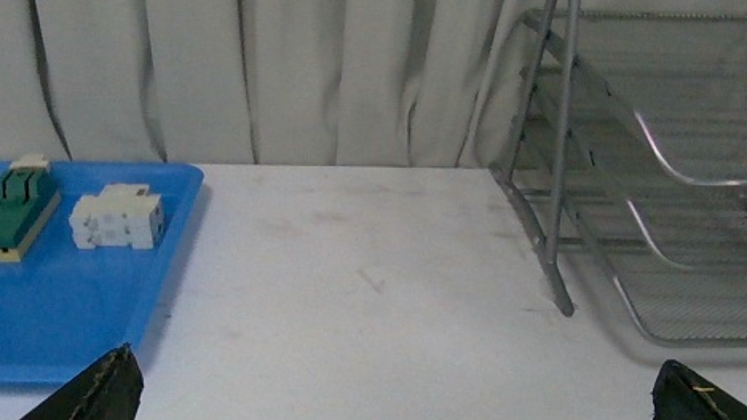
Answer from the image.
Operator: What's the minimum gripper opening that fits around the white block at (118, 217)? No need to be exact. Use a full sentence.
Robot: The width across the white block at (118, 217) works out to 85 millimetres.
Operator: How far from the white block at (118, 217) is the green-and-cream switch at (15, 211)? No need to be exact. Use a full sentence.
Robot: From the green-and-cream switch at (15, 211) to the white block at (118, 217) it is 108 millimetres.
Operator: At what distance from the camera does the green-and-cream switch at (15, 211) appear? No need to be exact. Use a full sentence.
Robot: The depth of the green-and-cream switch at (15, 211) is 600 millimetres.
